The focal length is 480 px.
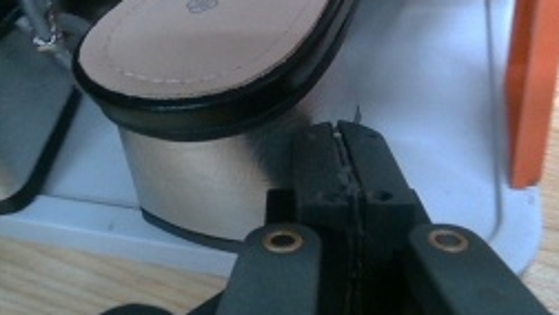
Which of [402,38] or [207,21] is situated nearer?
[207,21]

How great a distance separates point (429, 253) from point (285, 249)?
20mm

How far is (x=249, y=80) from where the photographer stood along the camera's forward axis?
9.4 centimetres

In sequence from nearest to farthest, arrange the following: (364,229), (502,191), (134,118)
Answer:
(364,229)
(134,118)
(502,191)

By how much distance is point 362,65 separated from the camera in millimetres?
160

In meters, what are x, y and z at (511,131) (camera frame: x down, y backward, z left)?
(-0.007, -0.125, -0.061)

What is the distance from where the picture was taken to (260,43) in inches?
3.34

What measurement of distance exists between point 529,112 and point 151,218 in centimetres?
9.9

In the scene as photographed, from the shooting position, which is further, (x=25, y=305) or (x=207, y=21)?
(x=25, y=305)

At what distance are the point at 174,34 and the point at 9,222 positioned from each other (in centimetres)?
8.7

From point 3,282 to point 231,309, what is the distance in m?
0.112

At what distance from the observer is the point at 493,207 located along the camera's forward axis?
121 mm

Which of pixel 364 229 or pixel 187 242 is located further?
pixel 187 242

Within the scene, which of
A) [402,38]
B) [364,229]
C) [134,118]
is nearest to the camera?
[364,229]

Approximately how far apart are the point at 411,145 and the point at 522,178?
0.100ft

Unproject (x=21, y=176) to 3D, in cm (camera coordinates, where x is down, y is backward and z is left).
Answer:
(0.5, -13.7, 7.2)

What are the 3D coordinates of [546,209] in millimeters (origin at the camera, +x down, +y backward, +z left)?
(14, -129, -72)

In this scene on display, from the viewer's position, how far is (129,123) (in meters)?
0.098

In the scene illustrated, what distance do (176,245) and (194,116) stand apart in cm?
4.7

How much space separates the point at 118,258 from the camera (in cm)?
13.9

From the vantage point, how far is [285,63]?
0.309 ft

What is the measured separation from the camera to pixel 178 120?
0.095 m

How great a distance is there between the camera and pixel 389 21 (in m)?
0.172
